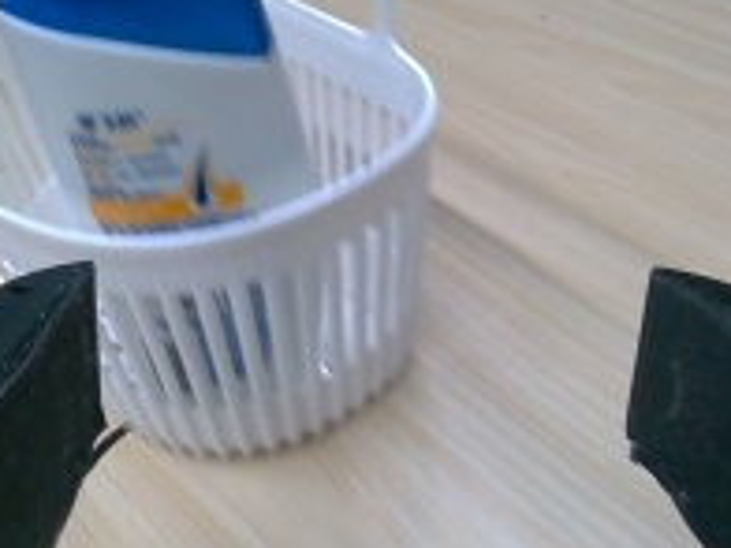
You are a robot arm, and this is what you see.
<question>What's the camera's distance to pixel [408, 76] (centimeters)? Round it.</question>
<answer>Approximately 21 centimeters.</answer>
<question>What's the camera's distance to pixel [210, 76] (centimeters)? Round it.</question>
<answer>Approximately 16 centimeters.</answer>
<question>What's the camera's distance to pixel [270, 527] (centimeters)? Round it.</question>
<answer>Approximately 23 centimeters.</answer>
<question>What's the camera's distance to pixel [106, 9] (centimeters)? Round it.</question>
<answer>Approximately 15 centimeters.</answer>
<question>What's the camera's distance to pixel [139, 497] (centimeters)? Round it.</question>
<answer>Approximately 24 centimeters.</answer>
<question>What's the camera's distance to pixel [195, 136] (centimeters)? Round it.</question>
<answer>Approximately 17 centimeters.</answer>
